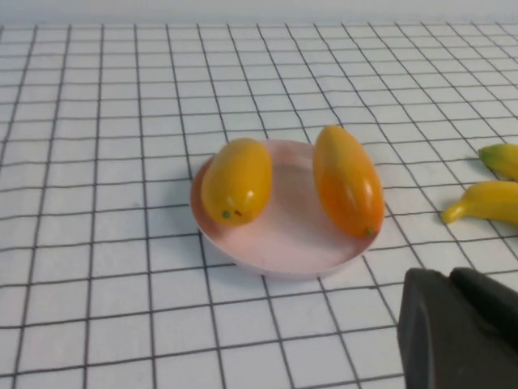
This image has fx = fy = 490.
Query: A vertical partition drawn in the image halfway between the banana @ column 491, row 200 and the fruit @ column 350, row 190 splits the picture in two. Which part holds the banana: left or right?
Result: right
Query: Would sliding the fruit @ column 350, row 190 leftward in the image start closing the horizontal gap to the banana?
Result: no
